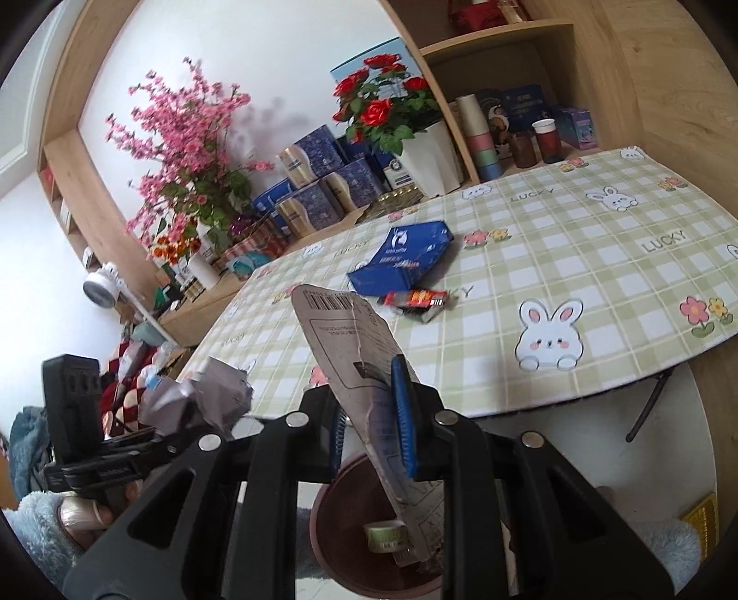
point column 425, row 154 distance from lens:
0.640 m
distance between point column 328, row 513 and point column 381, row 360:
0.411 m
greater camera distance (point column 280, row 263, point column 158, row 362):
point column 158, row 362
